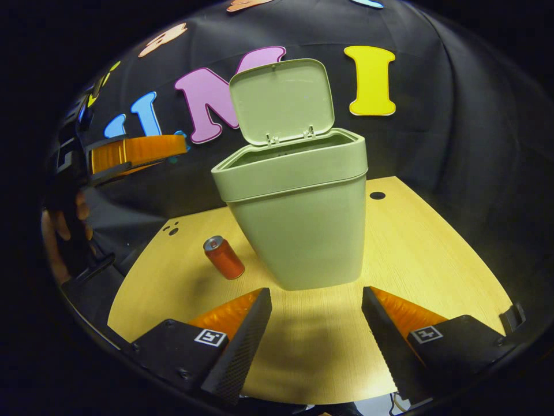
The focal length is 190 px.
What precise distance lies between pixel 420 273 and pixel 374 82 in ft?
1.873

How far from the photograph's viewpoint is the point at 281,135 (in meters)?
0.345

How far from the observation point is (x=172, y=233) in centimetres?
72.7

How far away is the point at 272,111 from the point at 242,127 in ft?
0.229

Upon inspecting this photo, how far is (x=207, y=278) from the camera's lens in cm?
43.7

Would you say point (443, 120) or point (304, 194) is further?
point (443, 120)

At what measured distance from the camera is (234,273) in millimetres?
404

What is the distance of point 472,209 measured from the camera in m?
0.393

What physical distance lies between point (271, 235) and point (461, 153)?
0.707 meters

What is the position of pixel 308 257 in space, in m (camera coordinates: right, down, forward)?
(0.046, 0.085, 0.270)

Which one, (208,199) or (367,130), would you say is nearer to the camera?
(367,130)

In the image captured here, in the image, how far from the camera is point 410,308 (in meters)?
0.079

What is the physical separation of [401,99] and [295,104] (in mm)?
375

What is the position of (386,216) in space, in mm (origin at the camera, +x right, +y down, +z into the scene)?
(290, 26, 435)

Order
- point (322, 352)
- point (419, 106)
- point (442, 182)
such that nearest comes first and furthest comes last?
point (322, 352), point (419, 106), point (442, 182)

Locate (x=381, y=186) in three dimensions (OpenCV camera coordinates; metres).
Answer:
(0.360, -0.088, 0.570)

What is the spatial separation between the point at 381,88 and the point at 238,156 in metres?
0.465

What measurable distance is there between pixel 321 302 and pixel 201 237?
0.491 meters

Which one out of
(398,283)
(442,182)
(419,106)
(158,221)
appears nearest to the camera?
(398,283)

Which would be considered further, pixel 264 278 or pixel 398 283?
pixel 264 278

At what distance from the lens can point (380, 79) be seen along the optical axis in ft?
1.131

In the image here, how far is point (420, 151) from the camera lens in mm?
488

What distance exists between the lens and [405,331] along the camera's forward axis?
5.9 centimetres
